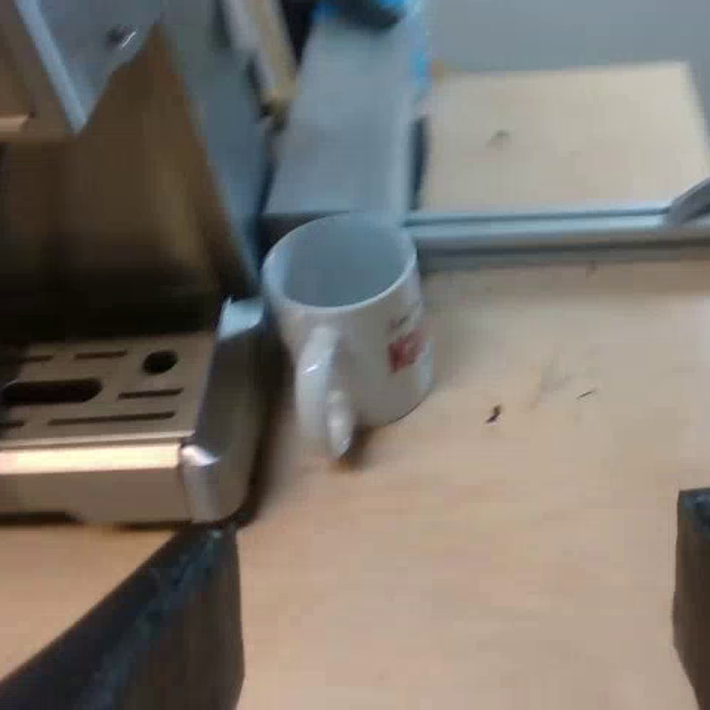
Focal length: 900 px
1. What is the longest dimension of the mug?
A. 12.2 cm
B. 6.6 cm
C. 1.9 cm
D. 3.6 cm
A
2. How wide should I open the fingers to get around the mug?
A. 7.6 cm
B. 10.9 cm
A
3. camera to the mug distance pls
A. 204.3 cm
B. 46.4 cm
C. 22.1 cm
D. 97.3 cm
B
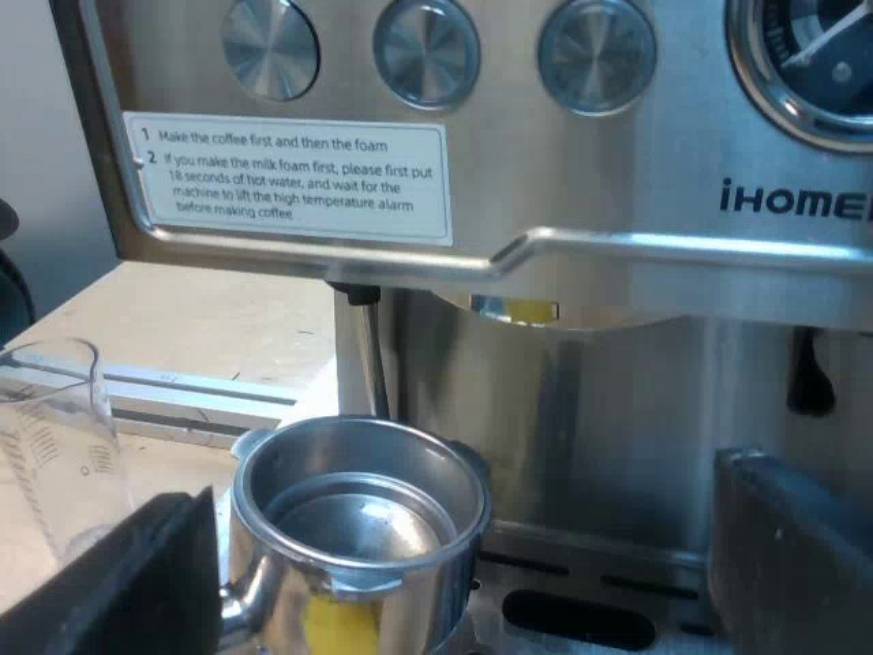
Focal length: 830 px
4. How wide should I open the fingers to get around the sticker?
A. 2.5 cm
B. 5.3 cm
C. 1.2 cm
D. 11.1 cm
A
5. camera to the sticker distance pls
A. 4.7 cm
B. 8.9 cm
C. 17.1 cm
D. 2.4 cm
C
